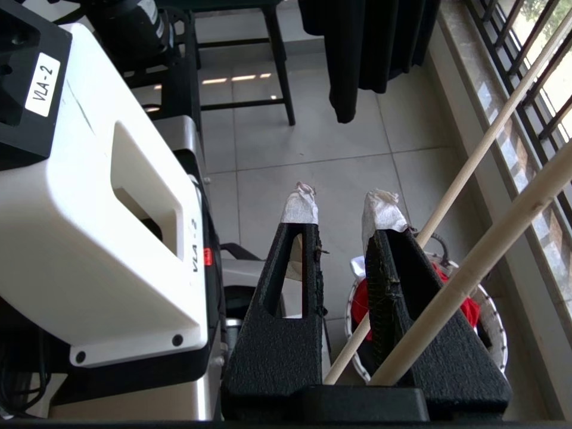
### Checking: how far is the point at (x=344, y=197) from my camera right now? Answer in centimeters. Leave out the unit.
138.8

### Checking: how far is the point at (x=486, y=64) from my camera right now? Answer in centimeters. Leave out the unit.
125.2

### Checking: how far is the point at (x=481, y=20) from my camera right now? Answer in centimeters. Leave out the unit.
129.2

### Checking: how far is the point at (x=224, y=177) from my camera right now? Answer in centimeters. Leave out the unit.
148.5

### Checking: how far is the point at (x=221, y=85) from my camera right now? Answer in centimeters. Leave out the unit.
169.2

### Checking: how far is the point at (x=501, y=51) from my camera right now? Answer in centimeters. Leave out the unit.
121.2

